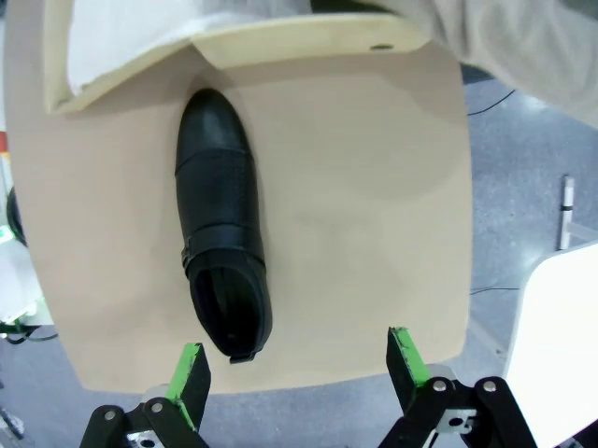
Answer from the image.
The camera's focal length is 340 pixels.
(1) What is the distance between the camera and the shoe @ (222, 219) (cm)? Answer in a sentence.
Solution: The estimated depth of the shoe @ (222, 219) from the camera is 29 centimetres.
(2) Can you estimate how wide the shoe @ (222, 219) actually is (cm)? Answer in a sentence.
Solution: A grasp on the shoe @ (222, 219) requires a jaw opening of about 8 centimetres.
